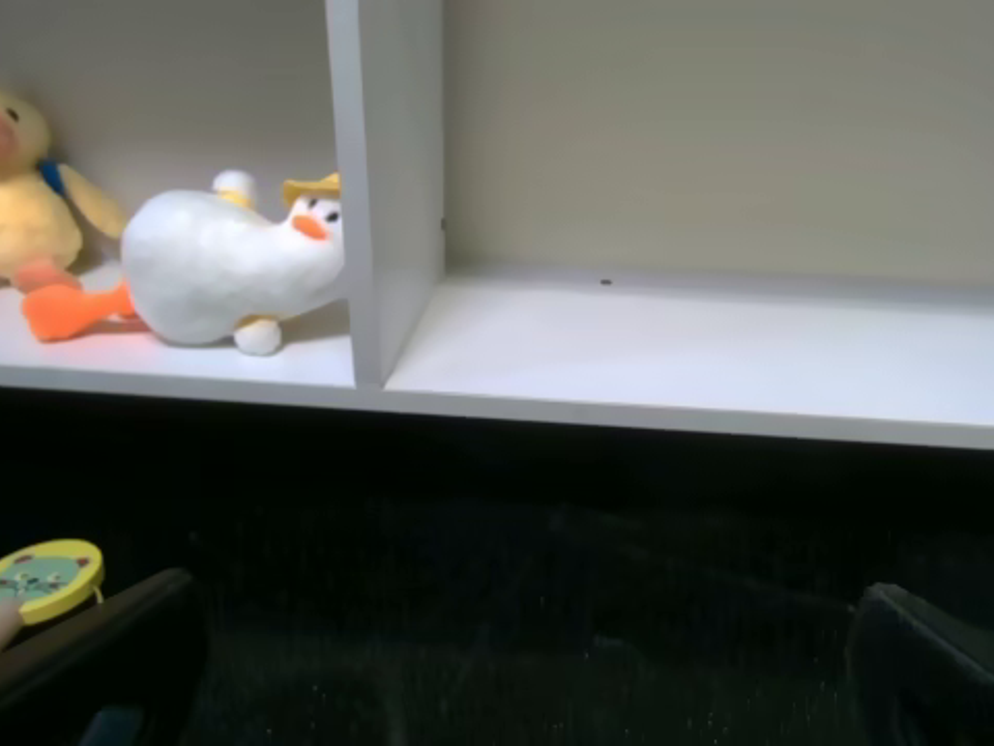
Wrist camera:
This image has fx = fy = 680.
**What depth would a depth sensor at the camera report for the seated yellow plush duck @ <15, 235>, in mm? Digits only.**
381

**Give the horizontal offset in the image from the fingertips to the seated yellow plush duck @ <15, 235>. [mm]**
297 left

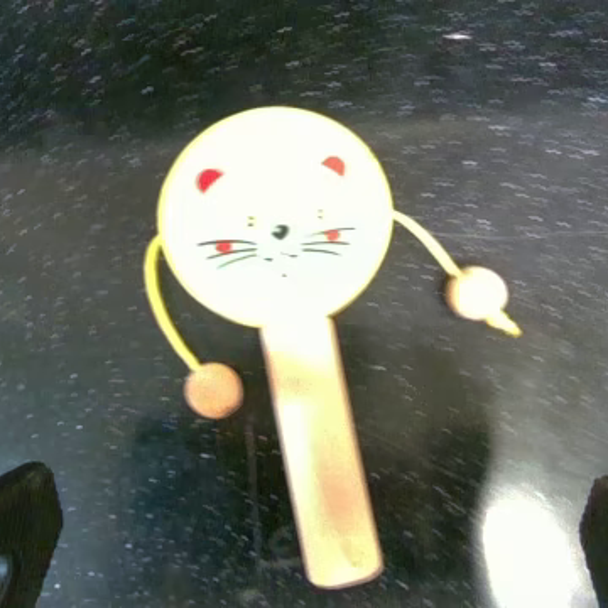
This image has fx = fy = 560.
**What depth would a depth sensor at the camera report for the rattle @ <277, 213>, in mm? Digits only.**
109

**Give the horizontal offset in the image from the fingertips to the rattle @ <277, 213>. [mm]**
9 left

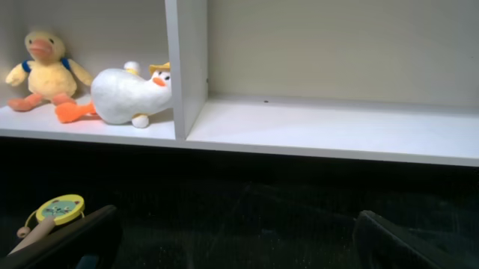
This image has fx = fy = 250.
**What depth would a depth sensor at the camera report for the seated yellow plush duck @ <49, 70>, in mm? Digits only.**
379

**Give the horizontal offset in the image from the fingertips to the seated yellow plush duck @ <49, 70>. [mm]**
301 left

